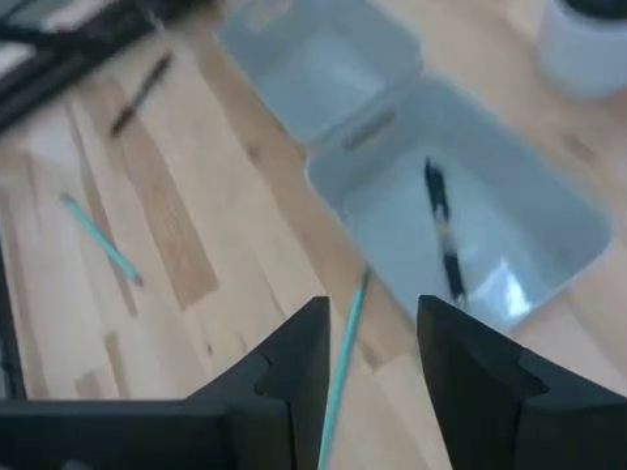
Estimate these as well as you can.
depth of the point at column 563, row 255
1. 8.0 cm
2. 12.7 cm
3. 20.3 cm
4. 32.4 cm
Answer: 4
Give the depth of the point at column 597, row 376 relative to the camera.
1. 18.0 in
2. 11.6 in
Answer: 2
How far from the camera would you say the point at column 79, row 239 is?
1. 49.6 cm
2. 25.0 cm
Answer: 1
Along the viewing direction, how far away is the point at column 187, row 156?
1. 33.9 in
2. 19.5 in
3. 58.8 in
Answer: 2
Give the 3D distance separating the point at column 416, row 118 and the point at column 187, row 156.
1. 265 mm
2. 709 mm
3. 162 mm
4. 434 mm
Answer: 1
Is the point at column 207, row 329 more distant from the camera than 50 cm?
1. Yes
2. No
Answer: 2
